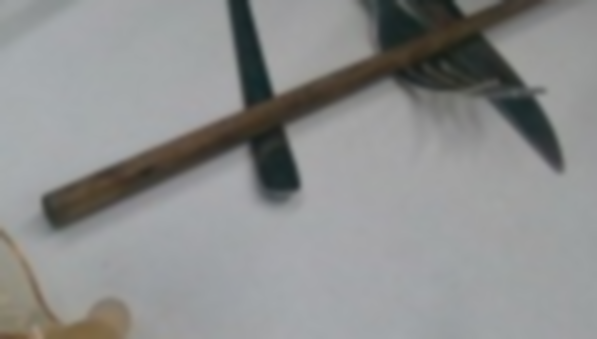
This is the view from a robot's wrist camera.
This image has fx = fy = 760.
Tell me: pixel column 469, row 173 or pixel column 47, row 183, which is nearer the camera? Pixel column 47, row 183.
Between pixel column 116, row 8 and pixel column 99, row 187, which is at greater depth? Pixel column 116, row 8 lies farther out.
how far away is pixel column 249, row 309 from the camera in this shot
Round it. That's 16 cm.
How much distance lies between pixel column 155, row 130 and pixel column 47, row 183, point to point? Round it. Just about 3 cm.
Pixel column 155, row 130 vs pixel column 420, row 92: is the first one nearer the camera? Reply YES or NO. YES
